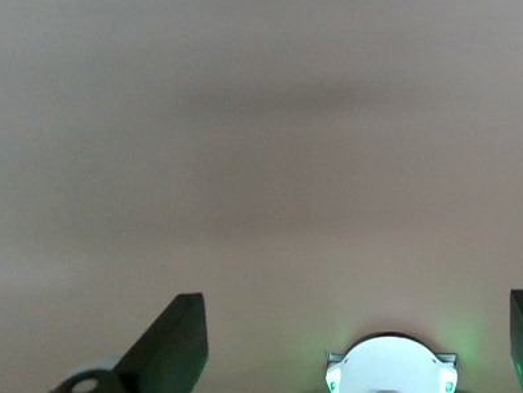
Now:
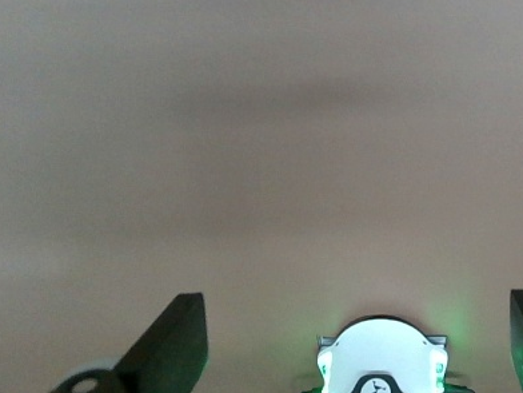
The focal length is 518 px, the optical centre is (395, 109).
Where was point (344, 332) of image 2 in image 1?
[353, 349]
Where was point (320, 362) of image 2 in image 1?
[329, 379]
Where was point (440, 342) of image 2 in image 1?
[450, 360]
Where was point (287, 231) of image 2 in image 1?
[296, 247]
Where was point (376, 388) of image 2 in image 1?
out of view
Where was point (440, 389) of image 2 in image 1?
out of view
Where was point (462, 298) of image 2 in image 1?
[472, 316]
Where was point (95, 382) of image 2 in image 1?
on the gripper
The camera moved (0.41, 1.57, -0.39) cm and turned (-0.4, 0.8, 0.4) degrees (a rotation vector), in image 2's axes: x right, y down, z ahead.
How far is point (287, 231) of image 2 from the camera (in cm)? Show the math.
In image 1: (296, 247)
Lens distortion: small
Without the rotation = (296, 247) rotated by (0.4, -0.8, -0.4) degrees = (290, 244)
Disparity in y = 244 - 231 = 13 px
Pixels from centre = 244 - 109 = 135 px
Depth = (focal length × move down - pixels from centre × move ahead) / disparity = (518 × 1.57 - 135 × (-0.39)) / 13 = (813.26 - (-52.65)) / 13 = 865.91 / 13 = 66.6 cm
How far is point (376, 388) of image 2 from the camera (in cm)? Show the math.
In image 1: out of view, so can't triangulate
Estimated depth ≈ 63.5 cm
